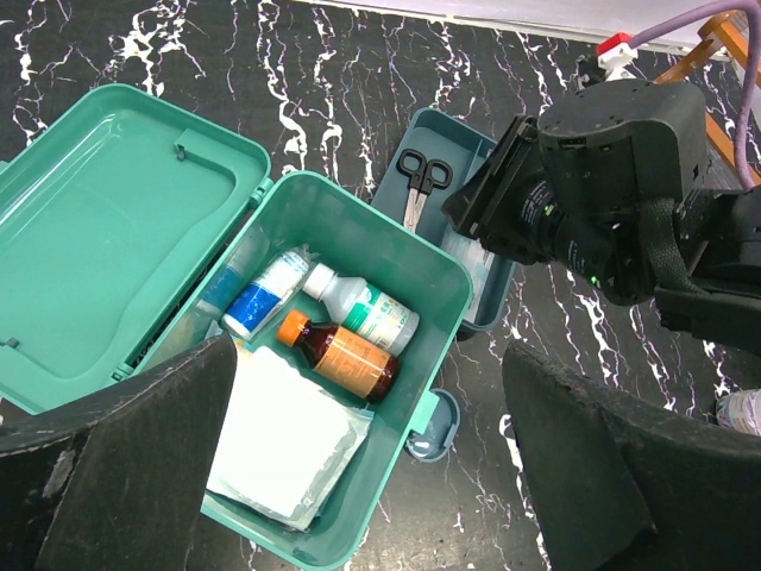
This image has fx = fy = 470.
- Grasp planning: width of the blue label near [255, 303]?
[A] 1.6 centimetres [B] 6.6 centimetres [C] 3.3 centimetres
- [C] 3.3 centimetres
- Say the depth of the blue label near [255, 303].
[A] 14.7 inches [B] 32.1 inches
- [A] 14.7 inches
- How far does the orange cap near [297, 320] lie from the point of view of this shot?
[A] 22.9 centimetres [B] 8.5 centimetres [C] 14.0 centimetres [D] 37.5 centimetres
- [D] 37.5 centimetres
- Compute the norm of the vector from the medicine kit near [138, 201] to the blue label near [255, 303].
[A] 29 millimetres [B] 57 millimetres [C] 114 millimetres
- [C] 114 millimetres
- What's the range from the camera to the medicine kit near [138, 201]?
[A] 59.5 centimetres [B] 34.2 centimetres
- [B] 34.2 centimetres
